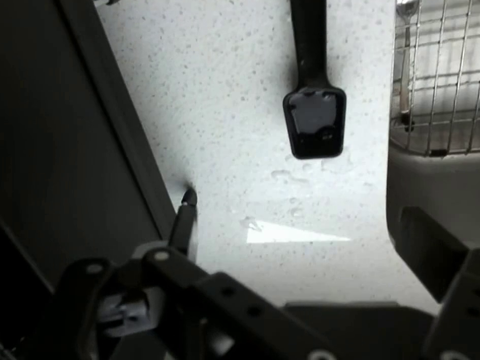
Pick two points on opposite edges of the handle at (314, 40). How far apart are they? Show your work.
Actual size ≈ 2.0 cm
Edges: (294, 41), (326, 40)
Apparent size = √((326 − 294)² + (41 − 40)²) = 32 px
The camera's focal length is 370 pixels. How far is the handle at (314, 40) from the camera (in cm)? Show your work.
Distance = focal length × actual size ÷ apparent size = 370 × 2.0 ÷ 32 = 23.1 cm
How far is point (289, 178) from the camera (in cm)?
33.6
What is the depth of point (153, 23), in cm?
27.2
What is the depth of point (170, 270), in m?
0.108
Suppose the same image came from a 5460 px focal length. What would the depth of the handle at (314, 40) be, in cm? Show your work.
Distance = focal length × actual size ÷ apparent size = 5460 × 2.0 ÷ 32 = 341.2 cm
